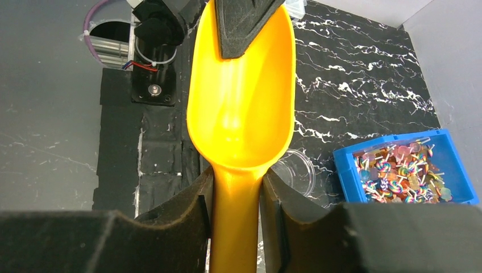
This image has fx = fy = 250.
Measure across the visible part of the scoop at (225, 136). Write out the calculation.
True size ≈ 5.2 cm
Edges: (189, 135), (291, 138)
Apparent size = √((291 - 189)² + (138 - 135)²) = 102 px
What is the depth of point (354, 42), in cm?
66.6
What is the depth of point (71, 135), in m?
0.338
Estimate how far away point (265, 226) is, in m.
0.115
